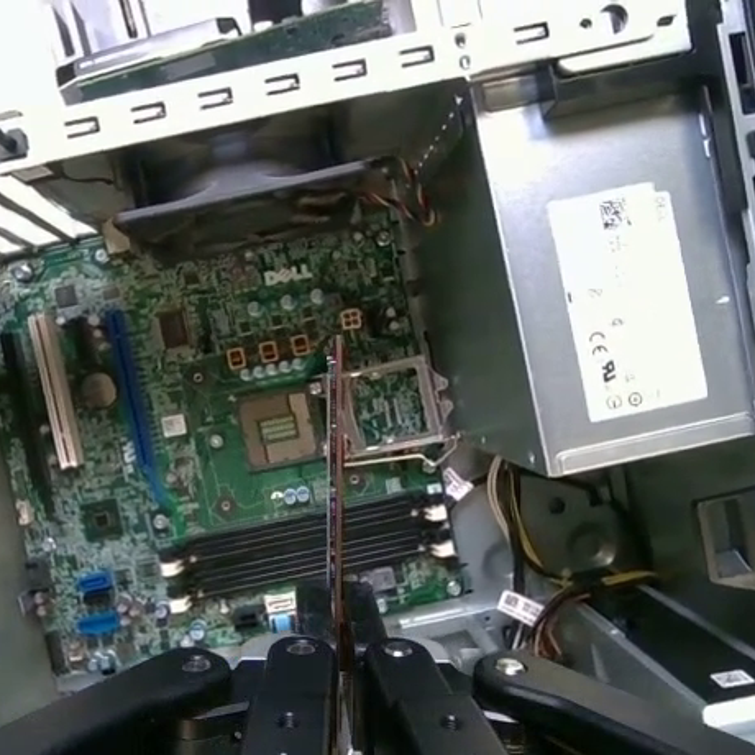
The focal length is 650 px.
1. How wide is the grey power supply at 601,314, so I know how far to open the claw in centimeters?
14.2 centimetres
